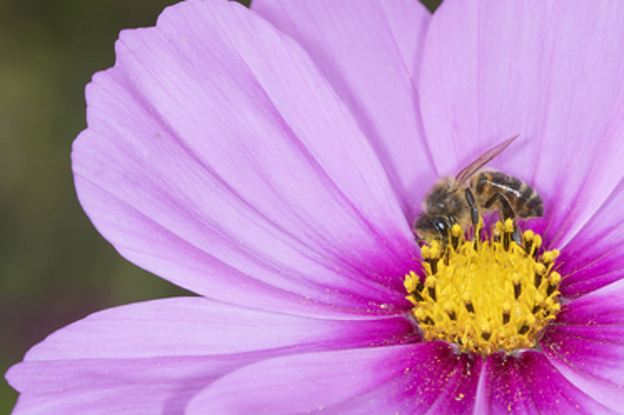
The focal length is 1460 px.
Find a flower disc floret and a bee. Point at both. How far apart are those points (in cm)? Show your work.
Flower disc floret: at (486, 289), depth ≈ 14.2 cm
Bee: at (476, 199), depth ≈ 14.7 cm
Gap across the image ≈ 0.9 cm
Depth gap = 14.7 - 14.2 = 0.5 cm
Straight-line distance = √(gap across the image² + depth gap²) = √(0.9² + 0.5²) = 1.0 cm
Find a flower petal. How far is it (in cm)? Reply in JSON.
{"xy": [237, 170], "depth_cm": 13.8}
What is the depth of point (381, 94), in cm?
14.8
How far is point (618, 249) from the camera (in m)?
0.142
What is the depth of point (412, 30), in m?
0.151
